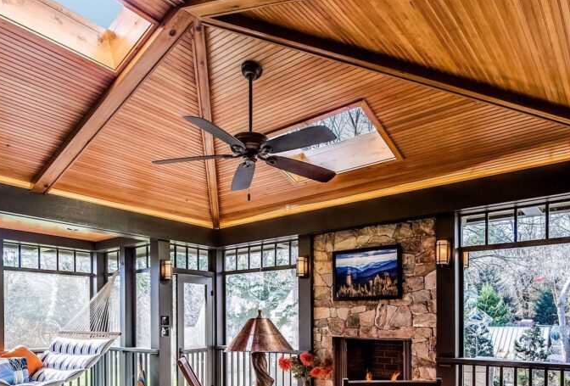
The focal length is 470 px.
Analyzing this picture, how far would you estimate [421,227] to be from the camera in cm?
548

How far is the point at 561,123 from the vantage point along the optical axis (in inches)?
161

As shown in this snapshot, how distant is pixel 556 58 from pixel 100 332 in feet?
20.5

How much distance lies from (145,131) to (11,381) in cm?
365

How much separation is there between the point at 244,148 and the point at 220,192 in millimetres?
3187

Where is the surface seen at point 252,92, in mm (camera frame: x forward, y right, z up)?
(5148, -349, 1061)

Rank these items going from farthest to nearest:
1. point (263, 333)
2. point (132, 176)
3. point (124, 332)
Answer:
point (124, 332)
point (132, 176)
point (263, 333)

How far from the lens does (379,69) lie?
13.2ft

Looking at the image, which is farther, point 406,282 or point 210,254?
point 210,254

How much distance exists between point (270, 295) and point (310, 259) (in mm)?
1071

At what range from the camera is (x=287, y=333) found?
676 centimetres

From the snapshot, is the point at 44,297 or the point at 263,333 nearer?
the point at 263,333

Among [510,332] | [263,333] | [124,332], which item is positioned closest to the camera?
[263,333]

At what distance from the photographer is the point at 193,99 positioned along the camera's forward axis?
539 centimetres

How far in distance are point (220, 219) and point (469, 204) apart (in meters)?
3.84

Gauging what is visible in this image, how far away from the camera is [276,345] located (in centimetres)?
384

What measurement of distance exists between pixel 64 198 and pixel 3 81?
1.71 metres

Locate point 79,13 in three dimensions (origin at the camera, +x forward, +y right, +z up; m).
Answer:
(4.29, -1.81, 1.57)

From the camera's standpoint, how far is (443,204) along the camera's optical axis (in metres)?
5.23

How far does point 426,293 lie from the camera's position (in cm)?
528

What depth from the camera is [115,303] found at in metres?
7.47

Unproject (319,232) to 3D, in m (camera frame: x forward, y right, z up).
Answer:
(6.34, 0.46, -0.53)

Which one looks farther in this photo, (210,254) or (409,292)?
(210,254)
